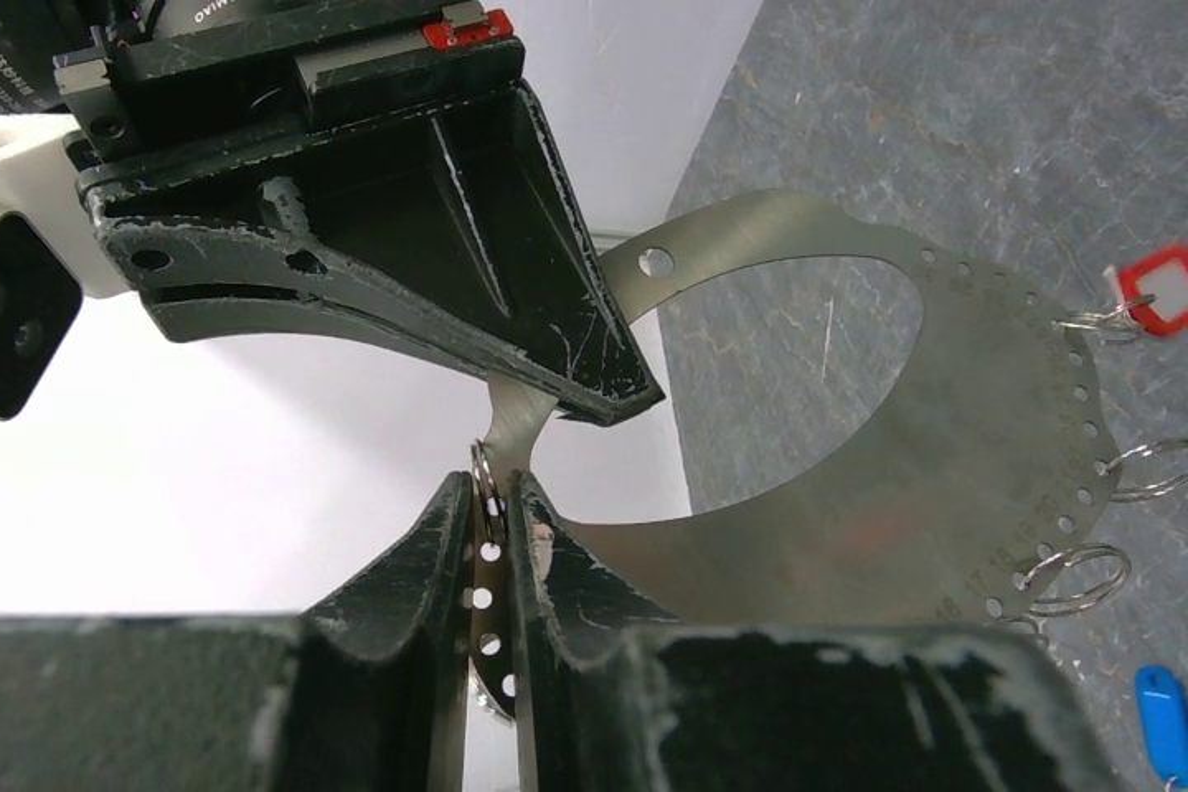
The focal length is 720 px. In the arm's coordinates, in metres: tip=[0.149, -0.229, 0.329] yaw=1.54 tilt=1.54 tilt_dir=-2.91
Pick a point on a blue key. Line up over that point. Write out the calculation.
Blue key: at (1155, 685)
Where the gripper would land: (1094, 502)
Offset right in the image ≈ -0.158 m, after correcting for the viewing angle (in raw pixels, the point is right of the landing spot)
Offset up in the image ≈ -0.034 m
Image right, in the arm's axes = (cos(yaw), sin(yaw)) = (cos(1.54), sin(1.54)) = (0.031, 1.000)
Image up, in the arm's axes = (-sin(yaw), cos(yaw)) = (-1.000, 0.031)
Move = offset right × image right + offset up × image up = -0.158 × (0.031, 1.000) + (-0.034) × (-1.000, 0.031) = (0.029, -0.159) m
New position = tip + move = (0.149, -0.229) + (0.029, -0.159) = (0.178, -0.388) m
Distance to move = √(0.029² + (-0.159)²) = 0.162 m
Lined up already (within 0.02 m)? 0.162 ≥ 0.02, so no
